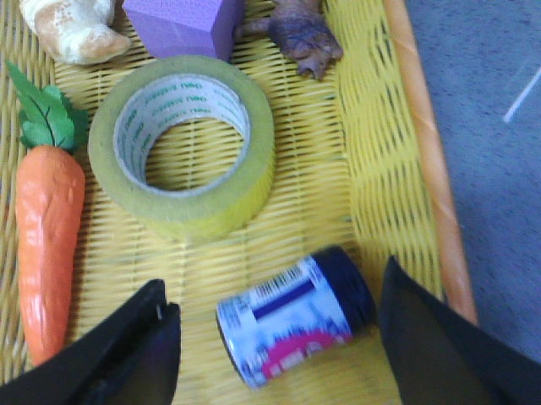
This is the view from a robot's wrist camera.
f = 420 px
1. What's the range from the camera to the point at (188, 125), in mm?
That's 310 mm.
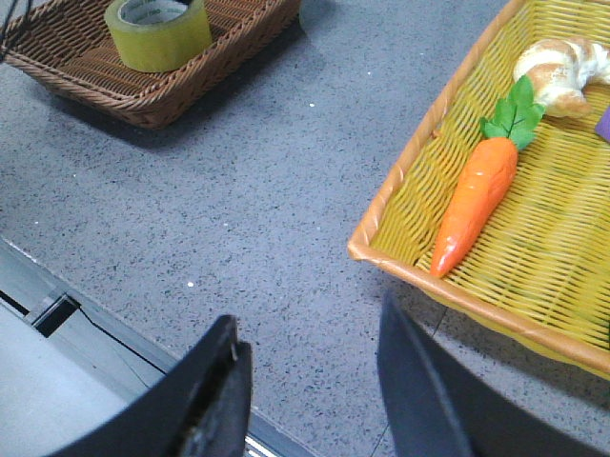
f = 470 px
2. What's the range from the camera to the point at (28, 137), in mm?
That's 496 mm.
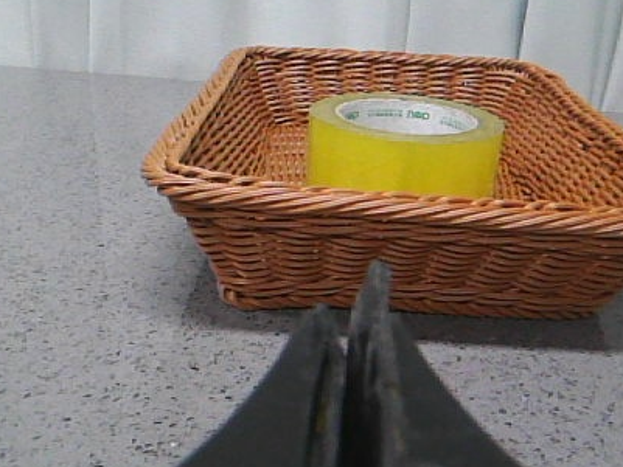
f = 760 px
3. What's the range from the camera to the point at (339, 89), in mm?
That's 600 mm.
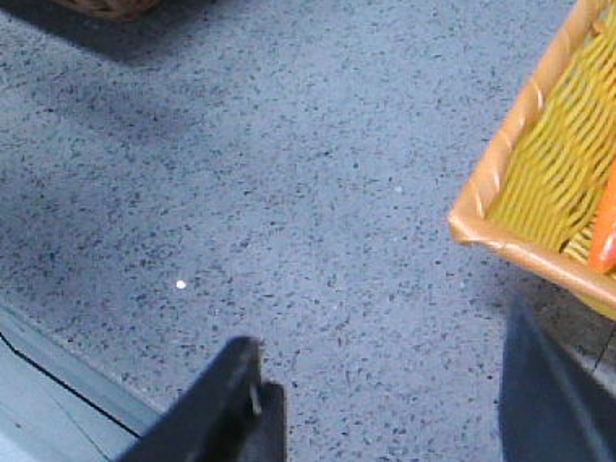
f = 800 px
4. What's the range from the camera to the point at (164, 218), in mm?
That's 402 mm.
